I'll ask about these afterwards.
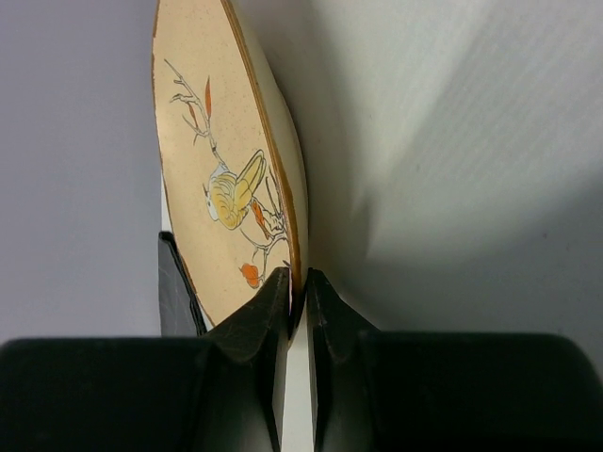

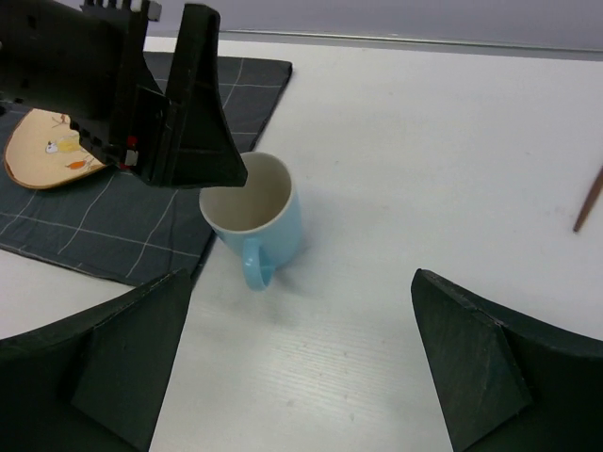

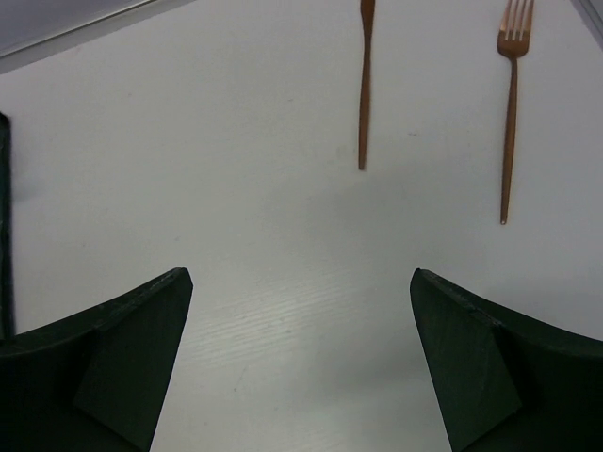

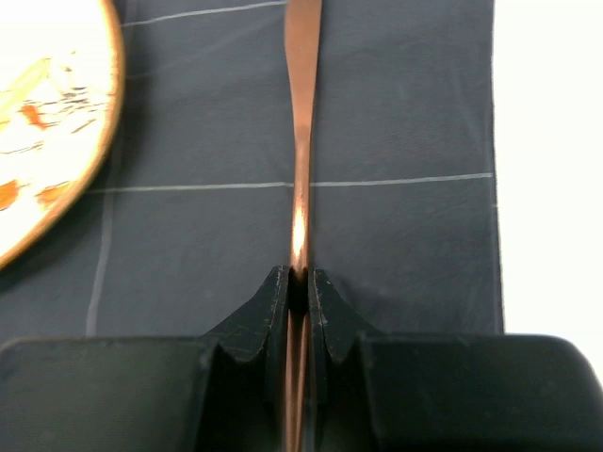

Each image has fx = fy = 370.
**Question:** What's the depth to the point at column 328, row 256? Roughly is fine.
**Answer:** 15 centimetres

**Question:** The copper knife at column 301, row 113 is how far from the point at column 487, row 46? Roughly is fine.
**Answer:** 8 centimetres

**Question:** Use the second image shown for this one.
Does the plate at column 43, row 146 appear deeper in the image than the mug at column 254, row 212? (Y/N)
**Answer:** Y

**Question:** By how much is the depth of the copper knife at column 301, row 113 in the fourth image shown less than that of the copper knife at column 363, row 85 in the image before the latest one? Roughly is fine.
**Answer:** 19 centimetres

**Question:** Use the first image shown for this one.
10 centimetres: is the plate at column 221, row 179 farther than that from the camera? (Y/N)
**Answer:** Y

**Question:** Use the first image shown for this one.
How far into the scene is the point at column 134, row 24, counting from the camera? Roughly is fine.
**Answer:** 36 centimetres

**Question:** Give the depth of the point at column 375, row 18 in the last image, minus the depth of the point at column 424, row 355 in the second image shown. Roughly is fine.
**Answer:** -16 centimetres

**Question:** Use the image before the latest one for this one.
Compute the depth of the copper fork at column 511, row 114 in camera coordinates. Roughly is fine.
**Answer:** 31 centimetres

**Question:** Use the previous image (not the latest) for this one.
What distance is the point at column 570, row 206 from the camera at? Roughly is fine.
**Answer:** 29 centimetres

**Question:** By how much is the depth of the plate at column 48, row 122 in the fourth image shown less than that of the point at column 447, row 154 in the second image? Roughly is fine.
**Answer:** 24 centimetres

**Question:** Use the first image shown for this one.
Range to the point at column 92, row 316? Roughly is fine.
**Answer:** 73 centimetres

